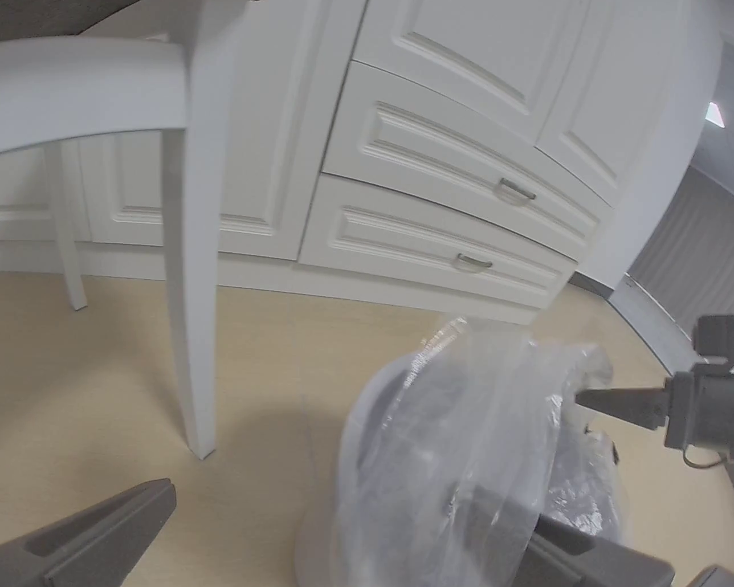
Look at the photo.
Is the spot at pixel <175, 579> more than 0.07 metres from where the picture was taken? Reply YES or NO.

YES

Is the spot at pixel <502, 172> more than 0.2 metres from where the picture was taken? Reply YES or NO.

YES

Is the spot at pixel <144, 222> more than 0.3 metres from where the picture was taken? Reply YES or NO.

YES

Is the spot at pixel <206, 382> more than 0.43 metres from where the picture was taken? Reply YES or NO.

NO

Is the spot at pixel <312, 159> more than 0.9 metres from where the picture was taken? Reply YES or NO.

NO

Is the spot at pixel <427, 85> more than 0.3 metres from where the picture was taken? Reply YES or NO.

YES

